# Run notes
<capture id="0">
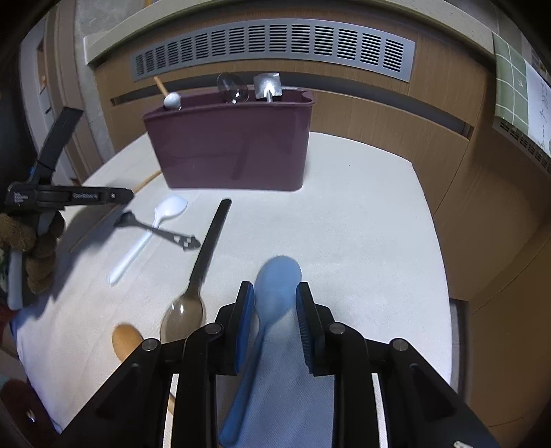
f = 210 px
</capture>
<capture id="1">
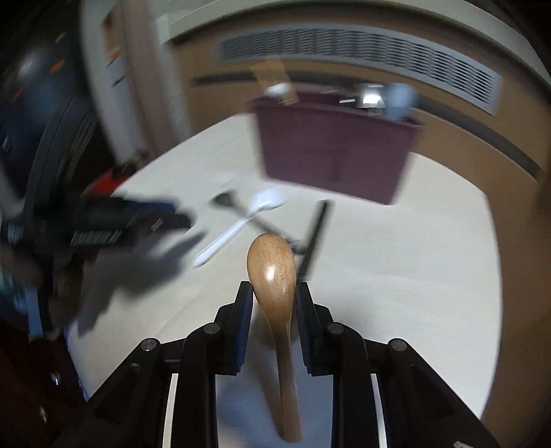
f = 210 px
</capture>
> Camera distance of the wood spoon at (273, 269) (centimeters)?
12.1 cm
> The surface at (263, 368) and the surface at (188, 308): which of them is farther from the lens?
the surface at (188, 308)
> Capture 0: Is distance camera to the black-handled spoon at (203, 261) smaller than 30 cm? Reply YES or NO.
YES
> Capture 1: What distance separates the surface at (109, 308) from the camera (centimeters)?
15.9 cm
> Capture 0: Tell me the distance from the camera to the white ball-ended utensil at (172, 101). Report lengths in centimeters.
19.8 cm
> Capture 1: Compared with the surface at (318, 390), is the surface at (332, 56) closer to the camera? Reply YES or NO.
NO
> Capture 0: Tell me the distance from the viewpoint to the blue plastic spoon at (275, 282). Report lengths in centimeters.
15.8 cm
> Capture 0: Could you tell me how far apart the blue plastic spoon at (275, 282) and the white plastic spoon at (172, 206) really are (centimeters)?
14.4 cm
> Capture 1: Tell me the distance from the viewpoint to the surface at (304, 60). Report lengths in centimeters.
30.6 cm
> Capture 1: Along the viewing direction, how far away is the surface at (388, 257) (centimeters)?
18.2 cm
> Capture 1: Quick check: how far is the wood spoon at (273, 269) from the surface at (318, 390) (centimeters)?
9.4 cm
